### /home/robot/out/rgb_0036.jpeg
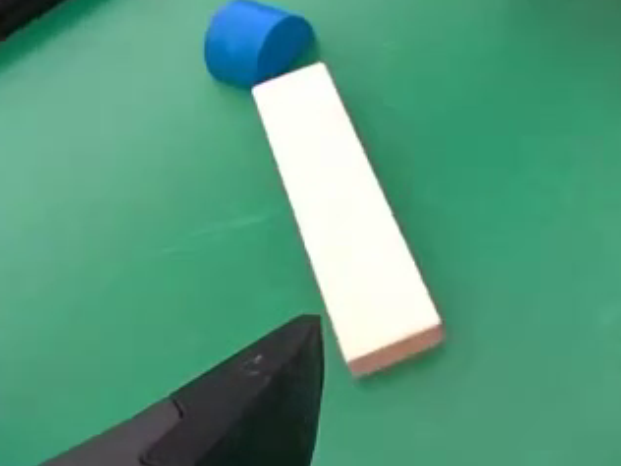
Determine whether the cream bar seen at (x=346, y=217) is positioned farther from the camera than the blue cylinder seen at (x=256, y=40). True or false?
false
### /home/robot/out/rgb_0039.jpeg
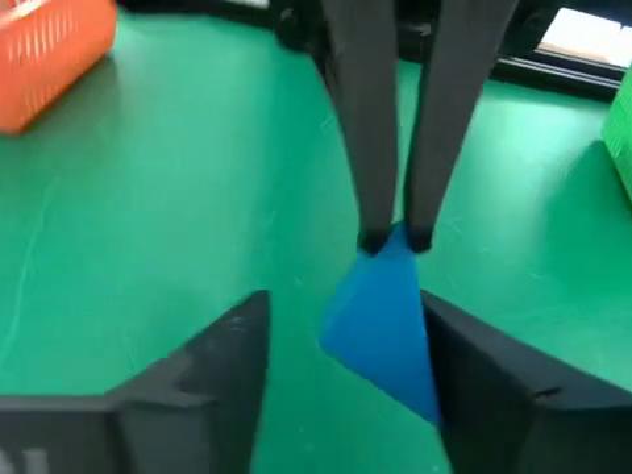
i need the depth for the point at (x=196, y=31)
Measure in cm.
34.0 cm
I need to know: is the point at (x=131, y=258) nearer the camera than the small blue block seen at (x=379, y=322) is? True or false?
false
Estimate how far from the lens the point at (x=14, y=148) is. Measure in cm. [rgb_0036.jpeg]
29.0 cm
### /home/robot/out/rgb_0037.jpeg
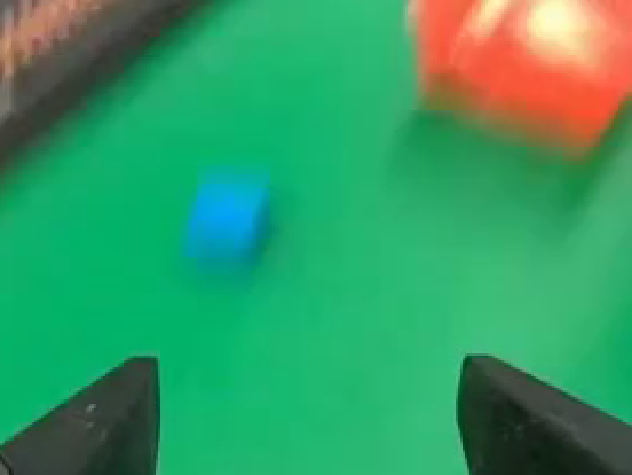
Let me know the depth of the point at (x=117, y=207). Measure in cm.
33.7 cm
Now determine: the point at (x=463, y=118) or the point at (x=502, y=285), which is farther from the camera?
the point at (x=463, y=118)
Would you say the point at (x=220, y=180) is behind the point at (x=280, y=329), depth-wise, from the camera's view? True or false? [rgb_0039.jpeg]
true
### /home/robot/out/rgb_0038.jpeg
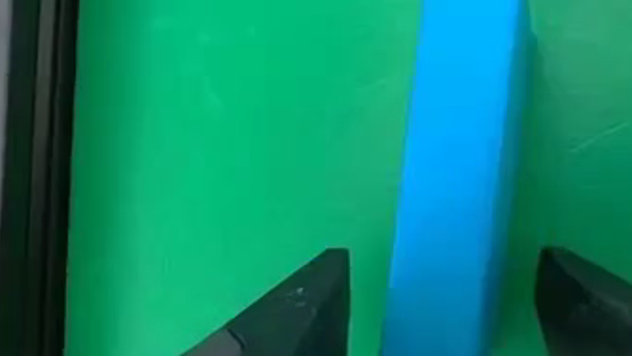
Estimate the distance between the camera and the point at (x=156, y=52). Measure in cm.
13.7 cm
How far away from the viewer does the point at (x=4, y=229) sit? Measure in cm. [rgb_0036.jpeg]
26.5 cm
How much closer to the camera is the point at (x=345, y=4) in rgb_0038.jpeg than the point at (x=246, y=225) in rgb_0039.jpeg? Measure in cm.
7.3 cm
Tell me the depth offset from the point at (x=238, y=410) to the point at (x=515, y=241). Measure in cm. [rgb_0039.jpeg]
15.3 cm
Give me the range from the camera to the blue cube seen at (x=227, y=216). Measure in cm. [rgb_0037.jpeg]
32.0 cm
